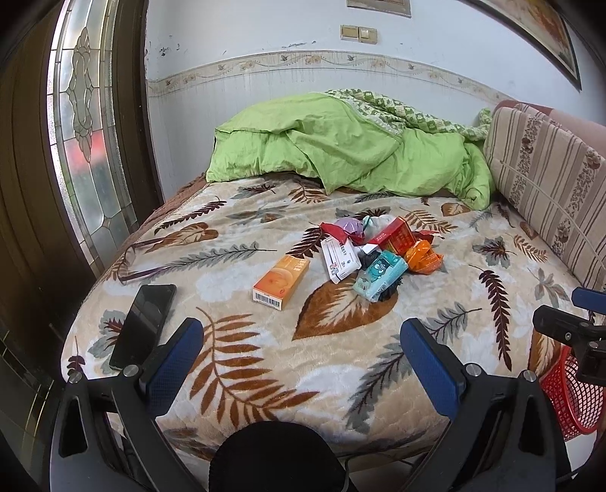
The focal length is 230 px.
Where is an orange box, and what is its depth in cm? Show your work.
Position in the image: (274, 289)
Endpoints: (267, 271), (295, 288)
Size in pixels = sqrt((295 - 267)**2 + (288 - 271)**2) = 33 px
Physical size ~ 4.5 cm
Depth = focal length * physical size / size in pixels = 230 * 4.5 / 33 = 31.4 cm
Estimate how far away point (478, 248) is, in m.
0.456
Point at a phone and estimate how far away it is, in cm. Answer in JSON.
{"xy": [142, 328], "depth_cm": 24.7}
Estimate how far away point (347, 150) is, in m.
0.645
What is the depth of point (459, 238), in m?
0.485
